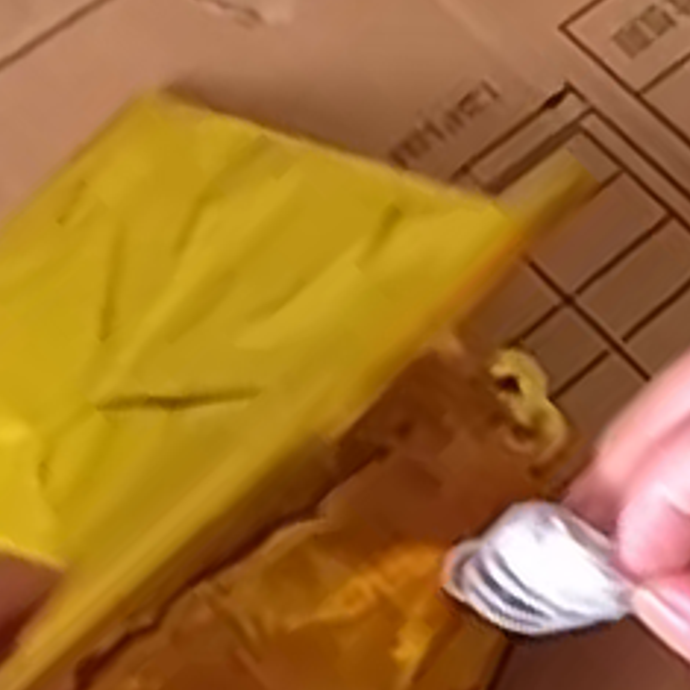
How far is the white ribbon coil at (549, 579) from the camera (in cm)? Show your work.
Opposite edges: (441, 585), (632, 585)
Physical size ≈ 3.1 cm
Apparent size = 632 - 441 = 191 px
Focal length ≈ 1810 px
Depth = focal length * physical size / apparent size = 1810 * 3.1 / 191 = 29.4 cm
